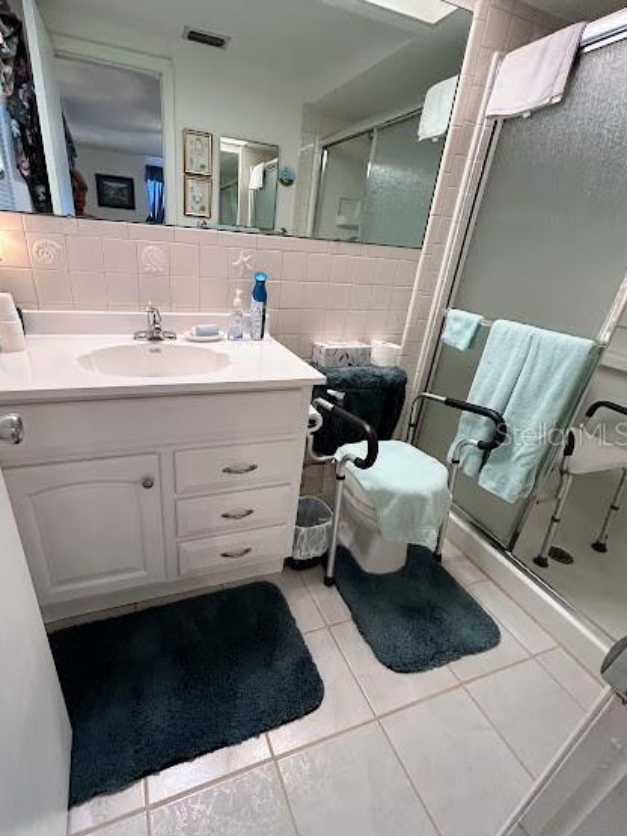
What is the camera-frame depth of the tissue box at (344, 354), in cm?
170.4
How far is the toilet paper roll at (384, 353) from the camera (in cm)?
174.4
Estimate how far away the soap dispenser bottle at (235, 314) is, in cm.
147.0
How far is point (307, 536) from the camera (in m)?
1.562
